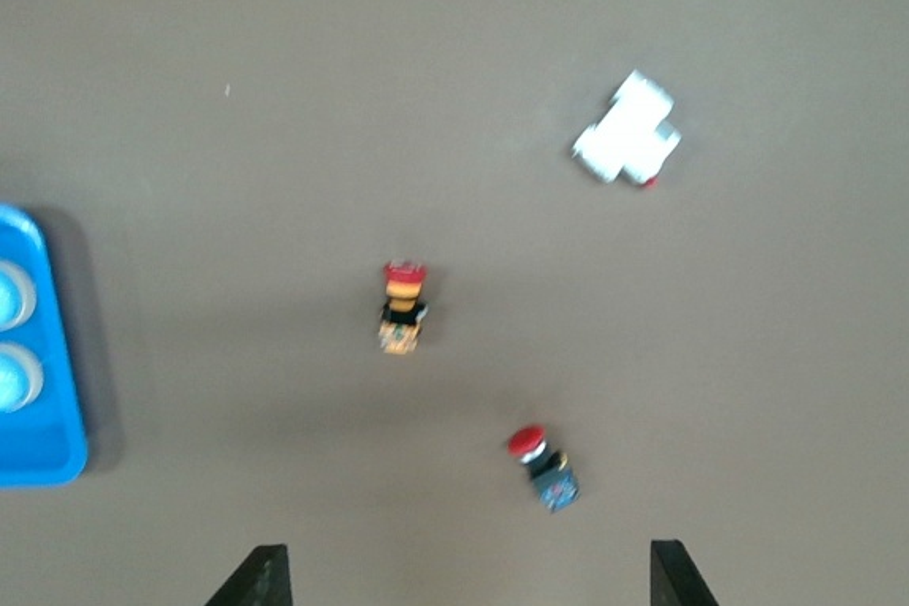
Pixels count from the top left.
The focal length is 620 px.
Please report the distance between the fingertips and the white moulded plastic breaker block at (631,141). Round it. About 42 cm from the white moulded plastic breaker block at (631,141).
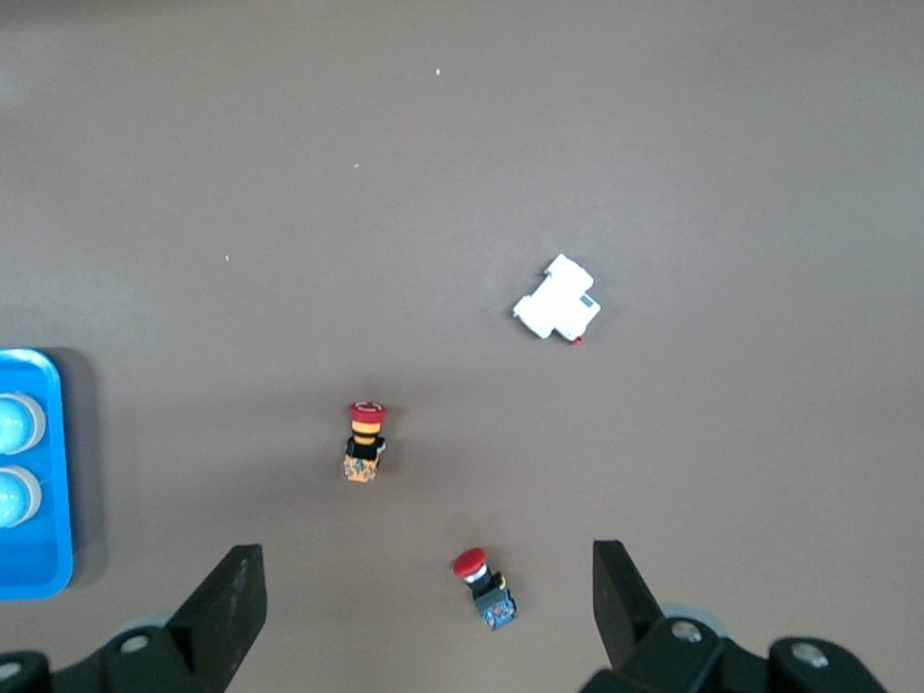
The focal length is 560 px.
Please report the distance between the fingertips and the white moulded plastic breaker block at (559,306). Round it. About 42 cm from the white moulded plastic breaker block at (559,306).
